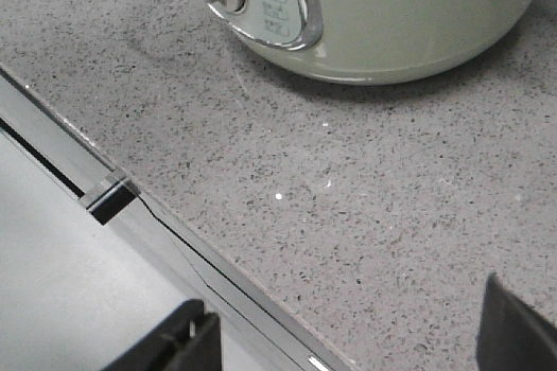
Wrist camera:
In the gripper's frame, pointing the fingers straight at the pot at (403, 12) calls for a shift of 3.3 centimeters to the right and 6.1 centimeters up.
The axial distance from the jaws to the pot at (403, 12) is 21.2 centimeters.
